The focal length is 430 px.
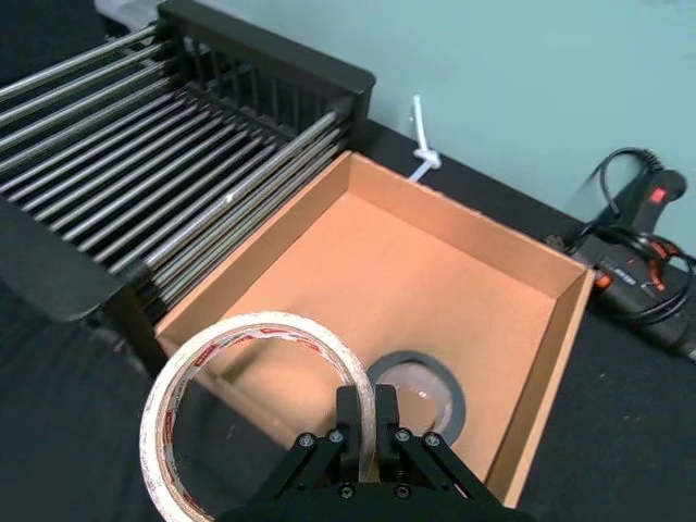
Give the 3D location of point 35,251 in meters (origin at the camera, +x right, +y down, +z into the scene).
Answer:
(-0.149, -0.007, 0.201)

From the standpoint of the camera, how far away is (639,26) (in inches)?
10.82

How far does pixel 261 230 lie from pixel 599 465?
24.9 cm

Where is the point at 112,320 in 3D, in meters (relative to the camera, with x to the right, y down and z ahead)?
(-0.112, 0.025, 0.201)

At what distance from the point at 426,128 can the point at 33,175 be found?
342 millimetres

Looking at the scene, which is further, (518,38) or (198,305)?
(518,38)

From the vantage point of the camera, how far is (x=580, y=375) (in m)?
0.280

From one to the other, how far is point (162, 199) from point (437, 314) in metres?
0.230

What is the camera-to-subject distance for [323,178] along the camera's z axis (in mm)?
319

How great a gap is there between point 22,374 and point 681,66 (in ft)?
1.486

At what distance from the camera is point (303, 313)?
11.44 inches

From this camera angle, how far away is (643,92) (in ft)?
0.968

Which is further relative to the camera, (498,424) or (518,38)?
(518,38)

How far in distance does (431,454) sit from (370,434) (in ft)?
0.106

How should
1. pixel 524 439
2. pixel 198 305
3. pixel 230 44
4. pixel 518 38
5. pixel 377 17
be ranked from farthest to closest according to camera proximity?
pixel 377 17 > pixel 230 44 > pixel 518 38 > pixel 198 305 > pixel 524 439

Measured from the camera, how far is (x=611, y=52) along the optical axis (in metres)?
0.292

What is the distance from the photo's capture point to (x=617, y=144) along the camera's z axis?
325mm

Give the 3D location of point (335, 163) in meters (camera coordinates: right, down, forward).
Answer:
(-0.012, -0.079, 0.328)

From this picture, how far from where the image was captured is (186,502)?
0.534 ft

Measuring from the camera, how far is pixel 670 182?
0.300 m

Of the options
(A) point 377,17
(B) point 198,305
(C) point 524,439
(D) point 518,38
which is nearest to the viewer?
(C) point 524,439

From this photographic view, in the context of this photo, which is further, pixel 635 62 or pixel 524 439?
pixel 635 62

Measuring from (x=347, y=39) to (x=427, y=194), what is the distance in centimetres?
19.5
